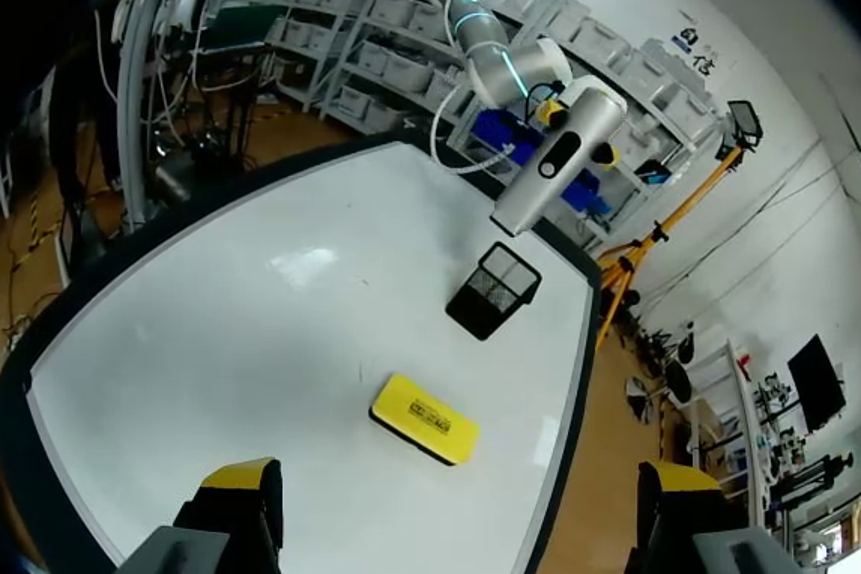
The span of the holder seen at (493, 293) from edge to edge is 7.2 centimetres.
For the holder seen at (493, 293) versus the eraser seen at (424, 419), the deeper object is the holder.
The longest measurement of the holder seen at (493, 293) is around 12.0 centimetres.
